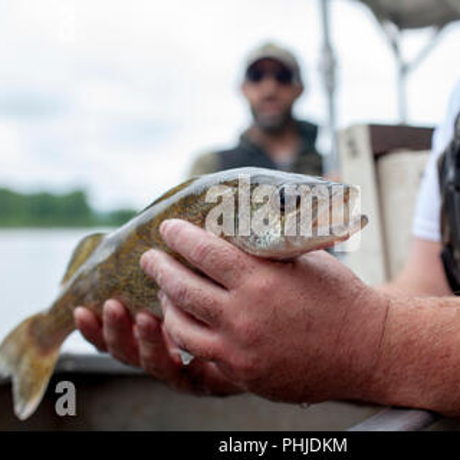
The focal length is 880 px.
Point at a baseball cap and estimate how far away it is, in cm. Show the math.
Location: (276, 56)
Endpoints: (252, 51), (299, 68)
Span in pixels = sqrt((299 - 252)^2 + (68 - 51)^2) = 50 px
True span: about 15.6 cm
Depth = focal length * true span / span in pixels = 880 * 15.6 / 50 = 274.6 cm
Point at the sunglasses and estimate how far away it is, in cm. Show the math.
Location: (263, 74)
Endpoints: (245, 74), (293, 76)
Span in pixels = sqrt((293 - 245)^2 + (76 - 74)^2) = 48 px
True span: about 15.3 cm
Depth = focal length * true span / span in pixels = 880 * 15.3 / 48 = 280.5 cm
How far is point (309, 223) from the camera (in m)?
1.077
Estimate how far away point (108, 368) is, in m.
1.590
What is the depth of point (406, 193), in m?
1.663
